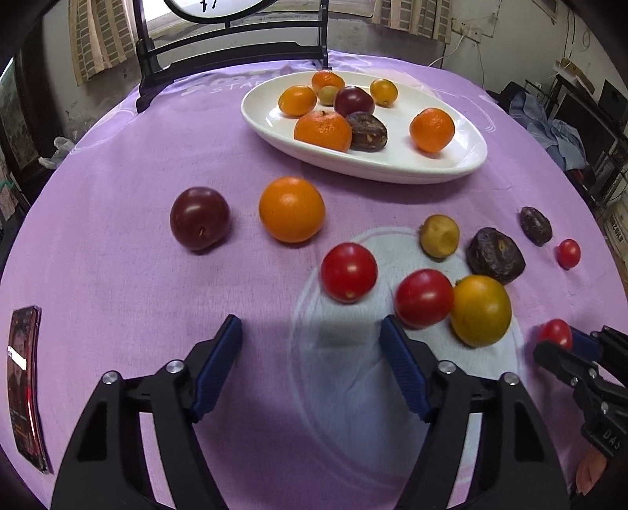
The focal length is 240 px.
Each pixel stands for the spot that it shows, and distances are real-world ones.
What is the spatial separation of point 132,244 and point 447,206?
247 millimetres

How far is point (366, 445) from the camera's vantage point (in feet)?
0.286

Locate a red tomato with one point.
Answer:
[555, 333]

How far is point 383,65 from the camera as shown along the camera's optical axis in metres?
0.366

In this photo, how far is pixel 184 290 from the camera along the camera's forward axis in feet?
0.421

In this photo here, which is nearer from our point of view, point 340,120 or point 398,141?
point 340,120

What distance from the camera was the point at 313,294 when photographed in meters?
0.130

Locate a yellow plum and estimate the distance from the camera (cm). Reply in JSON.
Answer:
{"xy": [481, 309], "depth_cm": 9.6}

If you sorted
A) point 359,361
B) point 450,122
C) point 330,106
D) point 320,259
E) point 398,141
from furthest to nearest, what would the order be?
point 330,106 → point 398,141 → point 450,122 → point 320,259 → point 359,361

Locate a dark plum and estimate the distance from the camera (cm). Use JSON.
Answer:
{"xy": [199, 218], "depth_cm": 12.3}

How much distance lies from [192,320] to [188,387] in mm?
60

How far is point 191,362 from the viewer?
75mm

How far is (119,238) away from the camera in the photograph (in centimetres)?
14.5

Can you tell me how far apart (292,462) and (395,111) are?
1.144 ft

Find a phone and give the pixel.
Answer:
(24, 386)

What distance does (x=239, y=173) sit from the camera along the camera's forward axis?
0.595ft

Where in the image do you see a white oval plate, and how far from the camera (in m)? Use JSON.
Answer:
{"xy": [392, 165], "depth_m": 0.133}

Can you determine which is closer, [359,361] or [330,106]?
[359,361]

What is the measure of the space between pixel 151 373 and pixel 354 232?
5.90 inches

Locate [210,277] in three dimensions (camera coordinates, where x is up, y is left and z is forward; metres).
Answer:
(-0.011, 0.059, 0.134)

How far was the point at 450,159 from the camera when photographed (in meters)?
0.193

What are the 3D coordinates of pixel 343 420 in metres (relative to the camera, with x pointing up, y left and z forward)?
(-0.077, -0.016, 0.095)

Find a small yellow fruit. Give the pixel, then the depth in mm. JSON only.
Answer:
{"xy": [439, 235], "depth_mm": 130}
